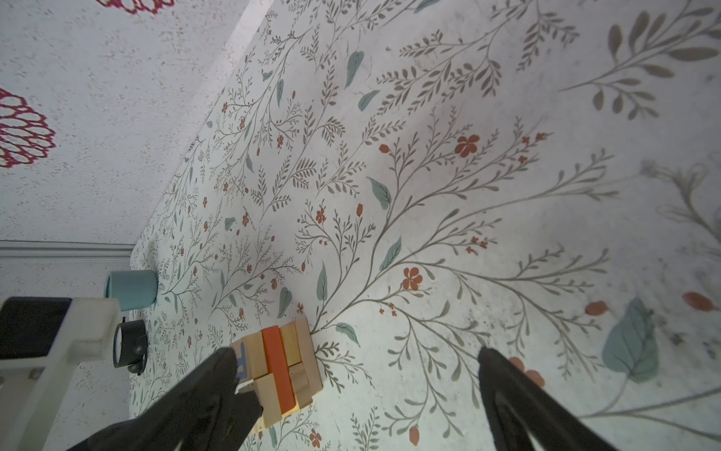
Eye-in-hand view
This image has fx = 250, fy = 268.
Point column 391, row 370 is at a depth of 18.1 cm.
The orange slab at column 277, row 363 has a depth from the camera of 20.1 cm.
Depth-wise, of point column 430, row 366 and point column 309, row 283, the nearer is point column 430, row 366.
